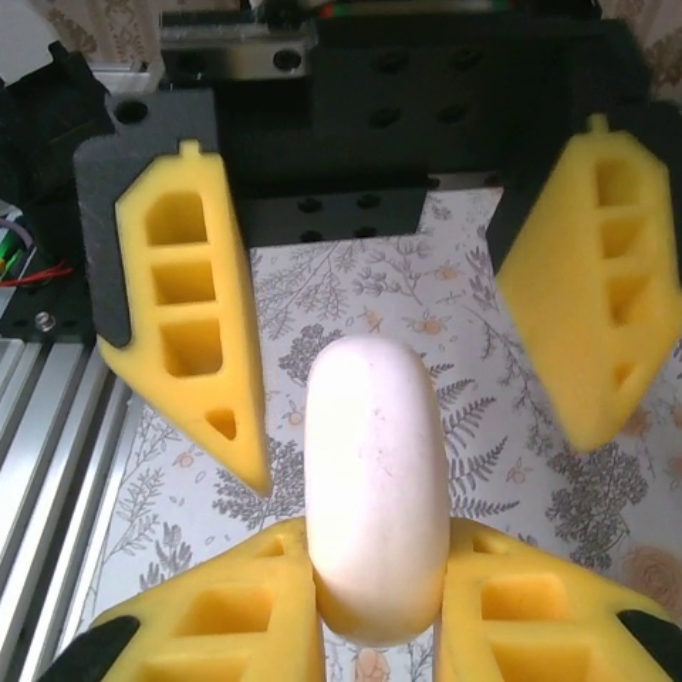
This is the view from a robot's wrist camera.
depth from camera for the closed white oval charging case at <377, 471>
2.9 inches.
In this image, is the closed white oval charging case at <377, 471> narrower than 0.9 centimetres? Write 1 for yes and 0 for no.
0
